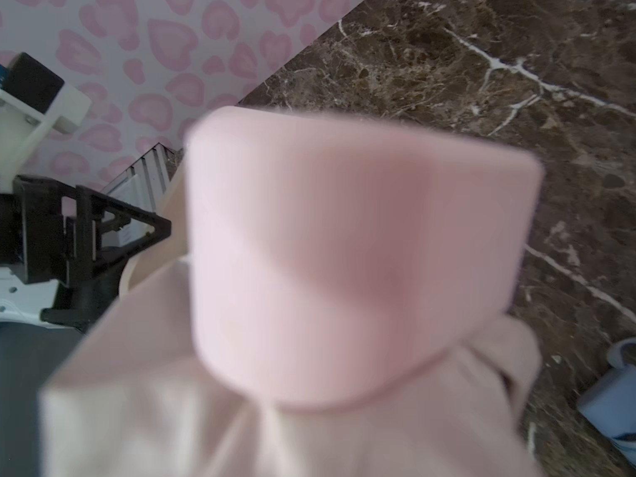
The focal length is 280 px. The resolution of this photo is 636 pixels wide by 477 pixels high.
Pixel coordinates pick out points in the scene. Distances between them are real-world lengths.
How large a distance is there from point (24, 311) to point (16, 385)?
379mm

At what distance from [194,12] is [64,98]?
0.321 metres

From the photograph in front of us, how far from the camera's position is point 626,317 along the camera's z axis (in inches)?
9.78

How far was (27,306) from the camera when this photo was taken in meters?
0.269

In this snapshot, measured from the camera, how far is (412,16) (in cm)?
43.6

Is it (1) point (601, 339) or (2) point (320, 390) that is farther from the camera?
(1) point (601, 339)

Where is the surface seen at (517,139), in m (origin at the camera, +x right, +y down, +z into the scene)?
(0.233, -0.108, 0.326)

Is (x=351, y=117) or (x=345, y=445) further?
(x=351, y=117)

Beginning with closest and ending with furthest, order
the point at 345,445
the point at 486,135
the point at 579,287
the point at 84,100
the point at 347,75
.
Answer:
the point at 345,445
the point at 84,100
the point at 579,287
the point at 486,135
the point at 347,75

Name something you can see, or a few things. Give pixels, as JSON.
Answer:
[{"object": "pink umbrella", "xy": [355, 255]}]

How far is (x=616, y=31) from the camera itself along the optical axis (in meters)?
0.323

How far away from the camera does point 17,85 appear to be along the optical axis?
0.192 metres

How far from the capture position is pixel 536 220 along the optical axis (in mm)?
294

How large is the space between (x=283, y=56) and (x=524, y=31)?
38.2 cm

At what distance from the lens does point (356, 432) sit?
72 mm

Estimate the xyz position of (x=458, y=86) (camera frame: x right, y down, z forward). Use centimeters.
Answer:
(18.7, -19.0, 37.3)

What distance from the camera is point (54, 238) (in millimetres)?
194

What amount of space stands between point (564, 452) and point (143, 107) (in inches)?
27.71
